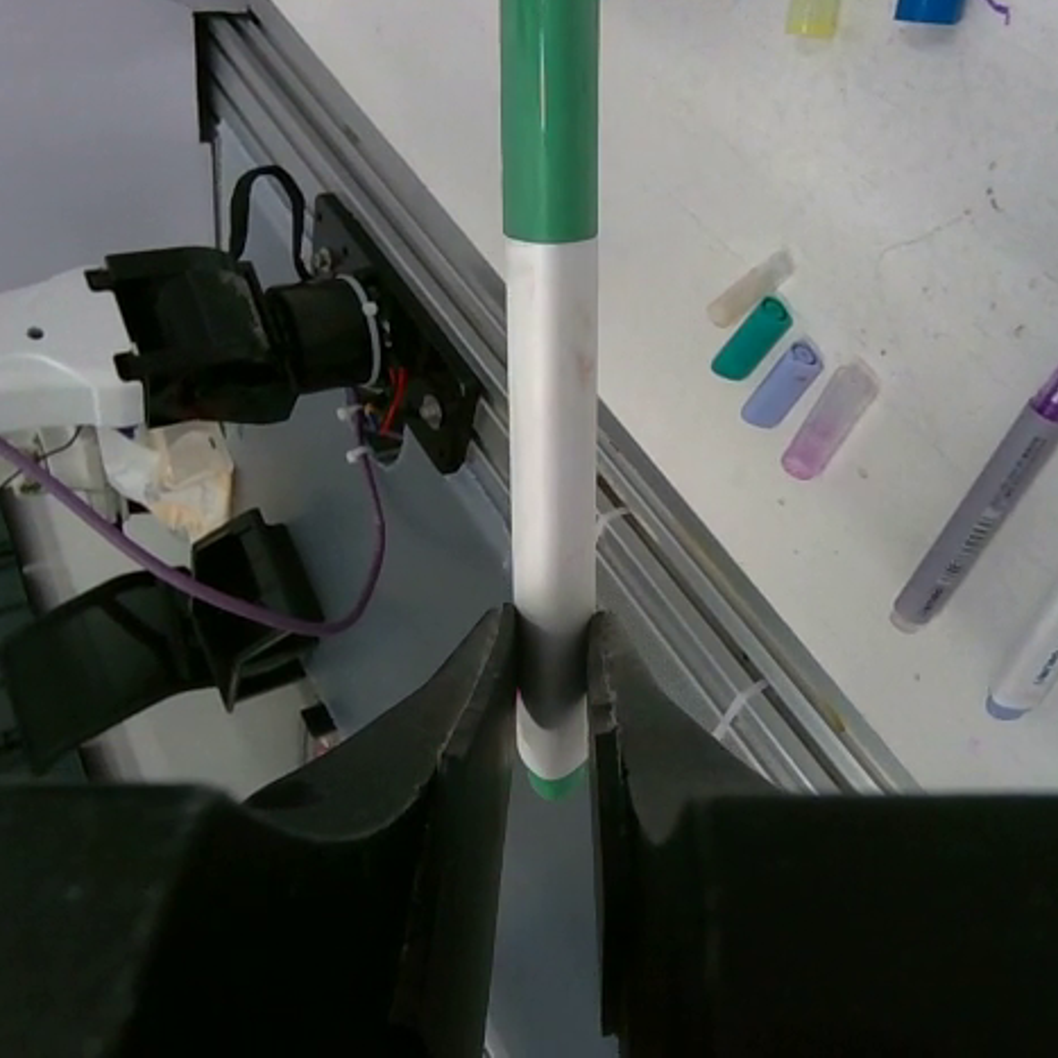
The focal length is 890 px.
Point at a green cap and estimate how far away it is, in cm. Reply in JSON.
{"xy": [551, 10], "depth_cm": 10.1}
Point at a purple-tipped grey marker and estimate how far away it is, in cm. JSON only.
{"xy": [1050, 413], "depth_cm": 21.6}
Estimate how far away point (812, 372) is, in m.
0.278
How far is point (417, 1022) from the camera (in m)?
0.072
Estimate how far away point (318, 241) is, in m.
0.568
